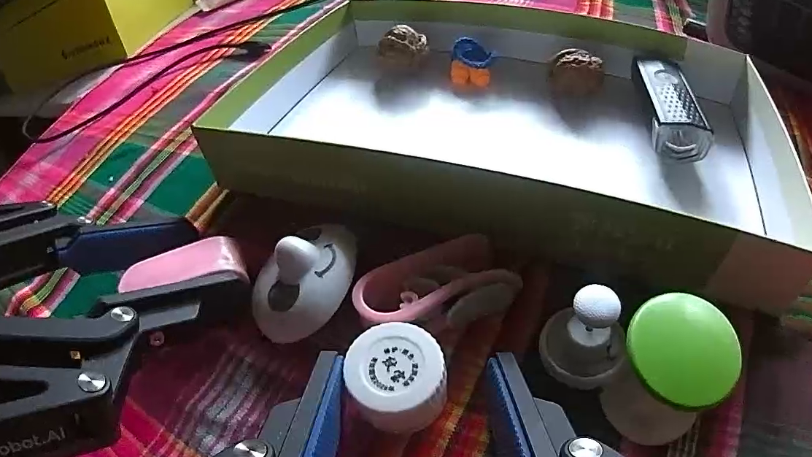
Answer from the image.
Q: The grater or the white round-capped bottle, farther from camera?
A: The grater.
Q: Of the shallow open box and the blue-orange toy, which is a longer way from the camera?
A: The blue-orange toy.
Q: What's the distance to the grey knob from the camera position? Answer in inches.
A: 4.4 inches.
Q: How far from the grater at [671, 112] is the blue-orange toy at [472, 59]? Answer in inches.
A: 4.2 inches.
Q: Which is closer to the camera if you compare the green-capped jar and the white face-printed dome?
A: The green-capped jar.
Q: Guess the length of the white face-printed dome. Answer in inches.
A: 1.7 inches.
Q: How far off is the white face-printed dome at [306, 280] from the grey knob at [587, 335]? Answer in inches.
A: 3.2 inches.
